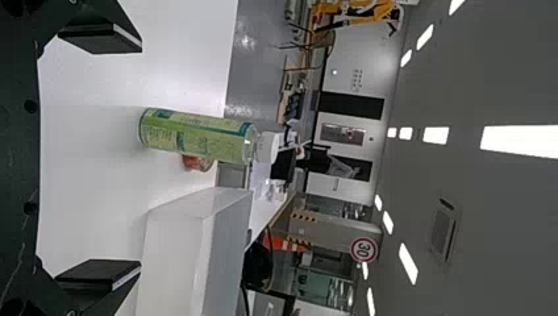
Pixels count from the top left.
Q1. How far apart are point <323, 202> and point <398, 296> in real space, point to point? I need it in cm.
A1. 425.7 centimeters

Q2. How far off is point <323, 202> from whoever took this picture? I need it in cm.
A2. 924.7 centimeters

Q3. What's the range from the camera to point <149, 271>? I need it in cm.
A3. 41.7 centimeters

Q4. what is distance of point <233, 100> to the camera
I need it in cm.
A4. 295.6 centimeters

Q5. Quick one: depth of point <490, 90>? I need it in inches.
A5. 135.6 inches

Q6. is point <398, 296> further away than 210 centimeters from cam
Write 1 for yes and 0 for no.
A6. 1

